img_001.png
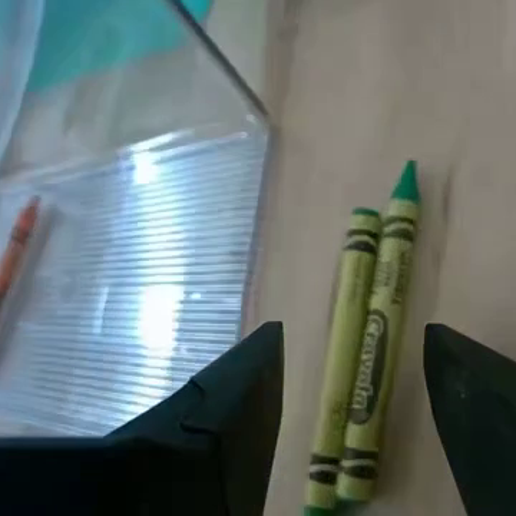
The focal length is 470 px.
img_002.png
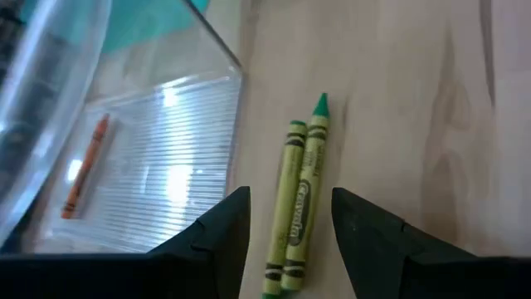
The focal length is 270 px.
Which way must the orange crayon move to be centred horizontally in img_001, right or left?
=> right
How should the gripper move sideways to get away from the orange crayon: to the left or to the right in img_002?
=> right
